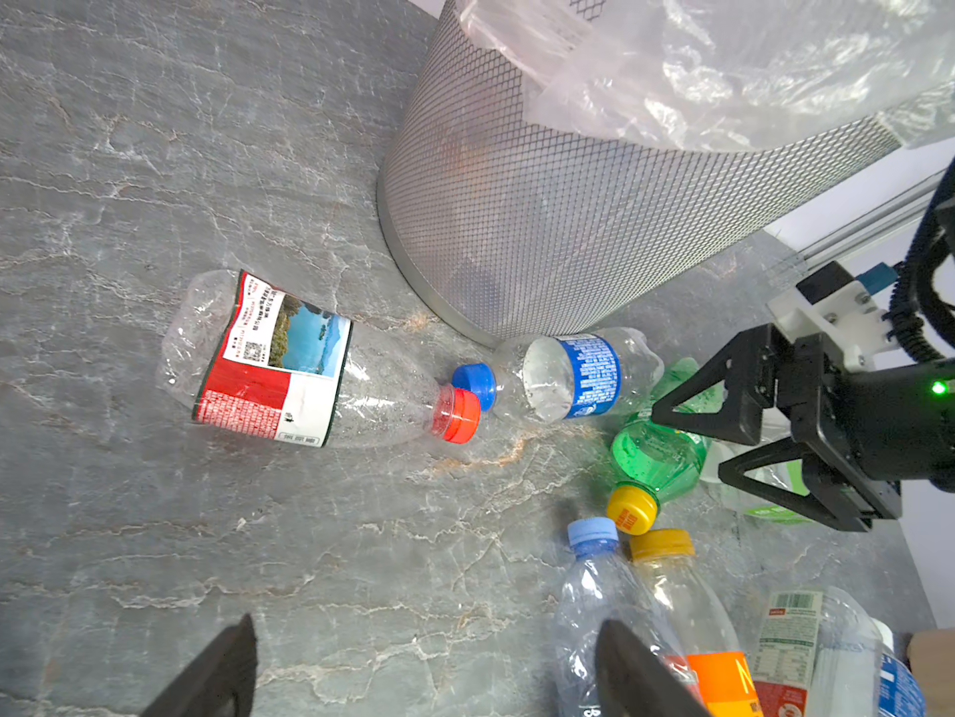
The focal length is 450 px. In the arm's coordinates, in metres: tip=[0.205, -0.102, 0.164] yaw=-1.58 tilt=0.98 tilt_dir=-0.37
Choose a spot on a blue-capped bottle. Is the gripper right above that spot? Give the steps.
Blue-capped bottle: pixel (547, 380)
Spot straight below the gripper: (262, 635)
Error right in the picture ≈ 0.163 m
Error up in the picture ≈ 0.144 m
Picture right, in the arm's axes = (cos(yaw), sin(yaw)) = (cos(-1.58), sin(-1.58)) = (-0.009, -1.000)
Picture up, in the arm's axes = (-sin(yaw), cos(yaw)) = (1.000, -0.009)
Move = error right × picture right + error up × picture up = 0.163 × (-0.009, -1.000) + 0.144 × (1.000, -0.009) = (0.143, -0.164) m
New position = tip + move = (0.205, -0.102) + (0.143, -0.164) = (0.348, -0.266) m
Length of the move = √(0.143² + (-0.164)²) = 0.218 m
Lined up (within 0.02 m)? 0.218 ≥ 0.02, so no
